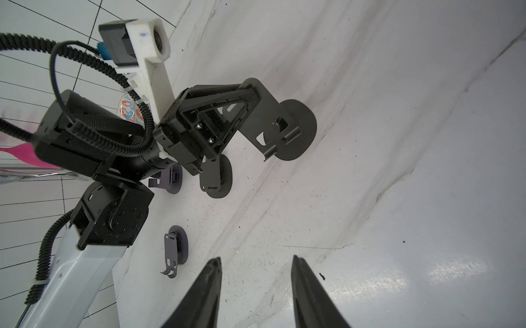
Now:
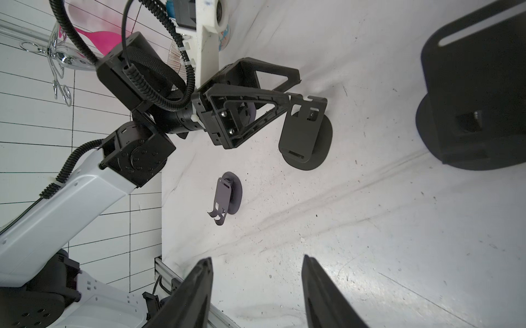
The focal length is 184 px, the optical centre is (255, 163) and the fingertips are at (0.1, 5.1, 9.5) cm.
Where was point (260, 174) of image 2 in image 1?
[197, 215]
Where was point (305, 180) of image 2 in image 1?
[225, 204]
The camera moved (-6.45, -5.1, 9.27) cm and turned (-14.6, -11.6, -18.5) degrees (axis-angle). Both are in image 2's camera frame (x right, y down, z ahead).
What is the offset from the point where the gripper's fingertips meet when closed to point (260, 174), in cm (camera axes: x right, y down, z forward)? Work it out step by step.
In image 1: (197, 215)
Lens distortion: small
With the camera's turn undone = (197, 215) rotated by (14.6, 11.6, 18.5) degrees = (231, 153)
Shift in x = 231 - 260 = -29 px
Pixels from centre = 231 - 255 = -24 px
Depth = (focal length * move right - pixels from centre * move ahead) / shift = (184 * (-6.45) - (-24) * 9.27) / (-29) = (-1186.8 - (-222.48)) / (-29) = -964.32 / (-29) = 33.3 cm
Right of the camera ~ 1.0 cm
Down from the camera ~ 1.8 cm
From the fingertips = (right, down, depth) - fingertips = (1.0, 1.8, 33.3) - (0.1, 5.1, 9.5) = (0.9, -3.3, 23.8) cm
Between the fingers? no
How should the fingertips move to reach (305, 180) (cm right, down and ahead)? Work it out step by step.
In image 1: (225, 204)
Lens distortion: small
With the camera's turn undone = (225, 204) rotated by (14.6, 11.6, 18.5) degrees = (259, 152)
Shift in x = 259 - 305 = -46 px
Pixels from centre = 259 - 255 = 4 px
Depth = (focal length * move right - pixels from centre * move ahead) / shift = (184 * (-6.45) - 4 * 9.27) / (-46) = (-1186.8 - 37.08) / (-46) = -1223.88 / (-46) = 26.6 cm
Right of the camera ~ 7.2 cm
Down from the camera ~ 2.3 cm
From the fingertips = (right, down, depth) - fingertips = (7.2, 2.3, 26.6) - (0.1, 5.1, 9.5) = (7.1, -2.8, 17.1) cm
Between the fingers? no
